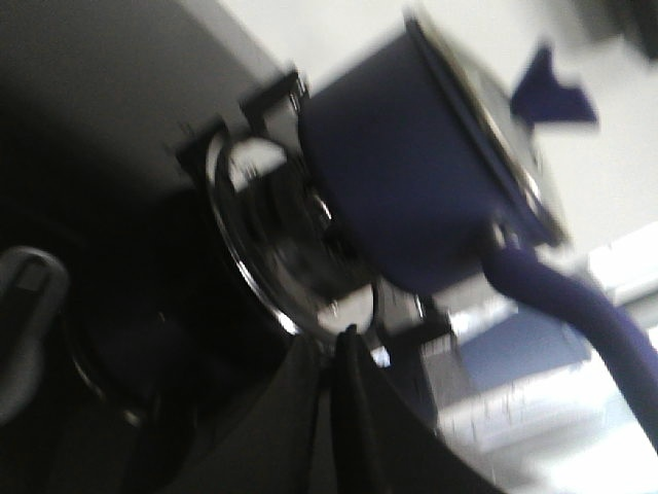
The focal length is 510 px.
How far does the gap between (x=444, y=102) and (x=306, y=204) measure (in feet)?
0.376

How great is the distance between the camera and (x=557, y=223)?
9.63 inches

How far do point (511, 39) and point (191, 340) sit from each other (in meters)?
0.488

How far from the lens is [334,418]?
0.350ft

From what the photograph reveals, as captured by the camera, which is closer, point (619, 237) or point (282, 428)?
point (282, 428)

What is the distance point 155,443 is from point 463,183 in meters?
0.171

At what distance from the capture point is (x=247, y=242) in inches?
11.53

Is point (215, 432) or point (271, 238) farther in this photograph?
point (271, 238)

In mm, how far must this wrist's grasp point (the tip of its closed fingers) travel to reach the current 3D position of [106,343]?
123

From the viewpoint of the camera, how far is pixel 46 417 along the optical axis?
0.172 metres

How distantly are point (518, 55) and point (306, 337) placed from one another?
1.437ft

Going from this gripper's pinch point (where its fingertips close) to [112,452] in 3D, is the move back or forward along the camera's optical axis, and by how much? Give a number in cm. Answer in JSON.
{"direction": "forward", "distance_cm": 6.9}

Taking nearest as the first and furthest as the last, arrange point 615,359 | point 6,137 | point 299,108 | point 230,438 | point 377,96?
point 230,438, point 615,359, point 6,137, point 377,96, point 299,108

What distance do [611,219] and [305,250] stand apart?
2.212 ft

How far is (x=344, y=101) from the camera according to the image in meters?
0.266

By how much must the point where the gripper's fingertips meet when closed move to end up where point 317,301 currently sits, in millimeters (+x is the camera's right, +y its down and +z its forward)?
(-7, 14, 204)

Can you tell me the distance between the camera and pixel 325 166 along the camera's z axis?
0.267 metres

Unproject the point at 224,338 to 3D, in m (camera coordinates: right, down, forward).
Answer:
(-0.053, 0.056, 0.255)

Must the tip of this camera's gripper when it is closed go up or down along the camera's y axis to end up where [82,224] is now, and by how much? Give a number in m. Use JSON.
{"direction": "up", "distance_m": 0.034}

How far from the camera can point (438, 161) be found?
9.41 inches

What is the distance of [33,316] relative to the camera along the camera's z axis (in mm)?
136

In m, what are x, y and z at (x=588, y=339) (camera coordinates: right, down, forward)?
(0.099, 0.043, 0.196)

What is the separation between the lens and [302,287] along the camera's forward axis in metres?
0.310

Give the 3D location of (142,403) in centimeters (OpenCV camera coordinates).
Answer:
(-7.4, 7.0, 20.2)

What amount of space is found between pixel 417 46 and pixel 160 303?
0.170m

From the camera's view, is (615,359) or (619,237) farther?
(619,237)

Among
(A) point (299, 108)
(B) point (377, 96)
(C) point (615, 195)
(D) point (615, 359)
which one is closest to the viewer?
(D) point (615, 359)
